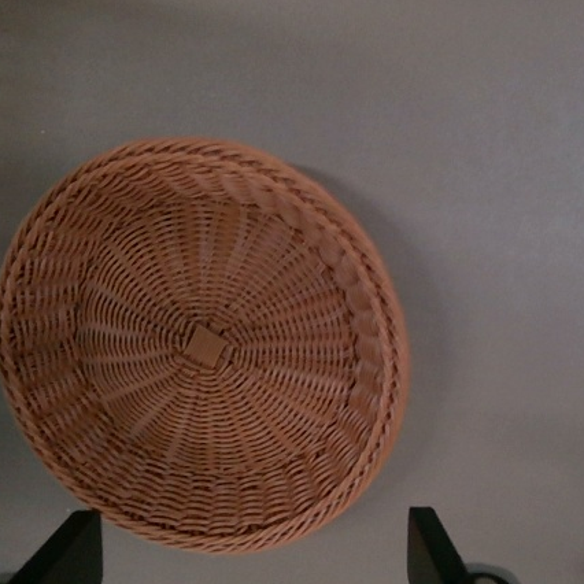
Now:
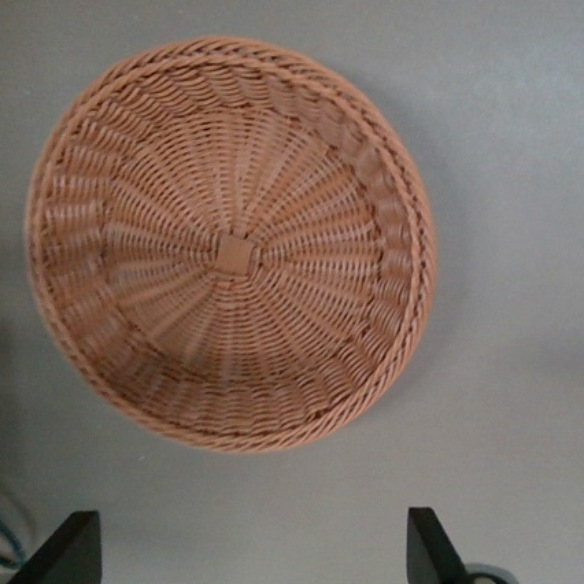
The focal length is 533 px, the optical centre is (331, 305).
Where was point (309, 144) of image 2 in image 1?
[306, 259]
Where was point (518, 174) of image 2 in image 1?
[510, 339]
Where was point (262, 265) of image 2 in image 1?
[231, 363]
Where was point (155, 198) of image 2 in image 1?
[141, 270]
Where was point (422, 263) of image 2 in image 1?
[388, 415]
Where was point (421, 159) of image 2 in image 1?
[417, 299]
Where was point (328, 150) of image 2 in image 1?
[324, 269]
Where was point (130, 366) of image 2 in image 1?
[75, 427]
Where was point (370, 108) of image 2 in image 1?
[371, 254]
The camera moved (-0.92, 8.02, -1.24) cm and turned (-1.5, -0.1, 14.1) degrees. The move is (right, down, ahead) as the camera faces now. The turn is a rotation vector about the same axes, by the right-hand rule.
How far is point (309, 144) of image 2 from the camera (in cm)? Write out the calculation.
Same point in image 1: (306, 259)
Lens distortion: small
With the camera's turn undone = (306, 259) rotated by (1.5, 0.1, -14.1) degrees = (295, 252)
Shift in y = 252 - 144 = 108 px
Pixels from centre = 252 - 305 = -53 px
Depth = (focal length * move down - pixels from centre * move ahead) / shift = (533 * 8.02 - (-53) * (-1.24)) / 108 = (4274.66 - 65.72) / 108 = 4208.94 / 108 = 39.0 cm
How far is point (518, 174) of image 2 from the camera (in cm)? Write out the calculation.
Same point in image 1: (510, 339)
Lens distortion: small
With the camera's turn undone = (510, 339) rotated by (1.5, 0.1, -14.1) degrees = (512, 280)
Shift in y = 280 - 174 = 106 px
Pixels from centre = 280 - 305 = -25 px
Depth = (focal length * move down - pixels from centre * move ahead) / shift = (533 * 8.02 - (-25) * (-1.24)) / 106 = (4274.66 - 31) / 106 = 4243.66 / 106 = 40.0 cm
